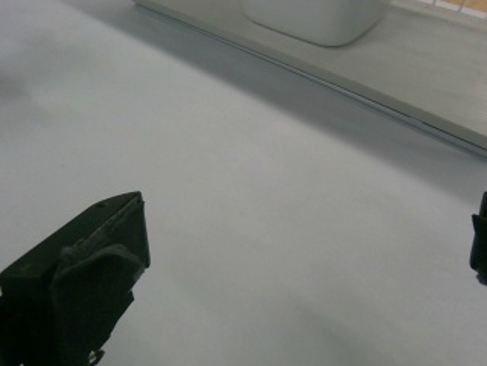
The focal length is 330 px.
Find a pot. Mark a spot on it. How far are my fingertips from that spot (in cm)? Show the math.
Where the fingertips would meet: pixel (305, 208), depth ≈ 11.2 cm
Pot: pixel (315, 17), depth ≈ 25.6 cm
Ahead = object depth − fingertip depth = 25.6 − 11.2 = 14.4 cm
Right of the fingertips ≈ 2.0 cm
Down from the fingertips ≈ -13.7 cm
Distance = √(ahead² + right² + down²) = √(14.4² + 2.0² + (-13.7)²) = 20.0 cm
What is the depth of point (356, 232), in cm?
18.8
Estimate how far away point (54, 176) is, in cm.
22.1
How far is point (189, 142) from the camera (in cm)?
23.7
